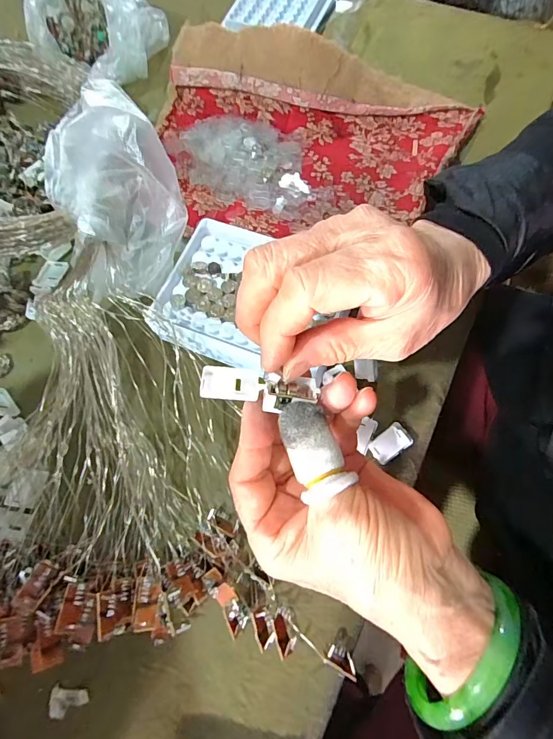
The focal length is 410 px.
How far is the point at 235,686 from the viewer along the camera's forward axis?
24.2 centimetres

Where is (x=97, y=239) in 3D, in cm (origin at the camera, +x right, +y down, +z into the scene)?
(-12.7, -9.6, 30.3)

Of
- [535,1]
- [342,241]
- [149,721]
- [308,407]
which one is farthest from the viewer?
[535,1]

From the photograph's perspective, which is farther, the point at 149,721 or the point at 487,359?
the point at 487,359

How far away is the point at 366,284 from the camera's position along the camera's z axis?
0.15 m

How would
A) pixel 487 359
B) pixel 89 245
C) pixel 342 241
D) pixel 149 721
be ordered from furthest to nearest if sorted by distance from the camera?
1. pixel 487 359
2. pixel 89 245
3. pixel 149 721
4. pixel 342 241

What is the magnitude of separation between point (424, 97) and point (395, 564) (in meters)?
0.40

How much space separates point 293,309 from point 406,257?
1.89 inches

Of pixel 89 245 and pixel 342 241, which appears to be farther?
pixel 89 245

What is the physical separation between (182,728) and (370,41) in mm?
601

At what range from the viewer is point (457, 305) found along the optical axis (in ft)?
0.62

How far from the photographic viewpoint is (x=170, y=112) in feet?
1.28

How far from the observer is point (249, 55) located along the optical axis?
34.8 centimetres

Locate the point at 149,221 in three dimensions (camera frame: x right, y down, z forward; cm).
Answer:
(-9.2, -11.2, 30.8)

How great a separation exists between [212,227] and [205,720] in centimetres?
32.1

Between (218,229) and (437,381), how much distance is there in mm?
202

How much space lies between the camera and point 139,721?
24.3cm

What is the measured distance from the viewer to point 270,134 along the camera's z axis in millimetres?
370

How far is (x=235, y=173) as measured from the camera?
35.8 cm

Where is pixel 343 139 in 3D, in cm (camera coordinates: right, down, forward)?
(6.5, -21.2, 36.2)

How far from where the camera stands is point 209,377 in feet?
0.64

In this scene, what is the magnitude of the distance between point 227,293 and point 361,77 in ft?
0.81

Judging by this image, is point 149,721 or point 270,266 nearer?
point 270,266
